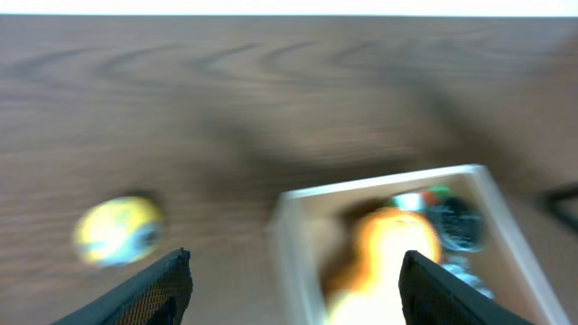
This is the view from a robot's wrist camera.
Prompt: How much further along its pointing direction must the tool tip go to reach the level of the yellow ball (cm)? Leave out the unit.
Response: 11.5

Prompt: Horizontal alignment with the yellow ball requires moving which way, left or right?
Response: left

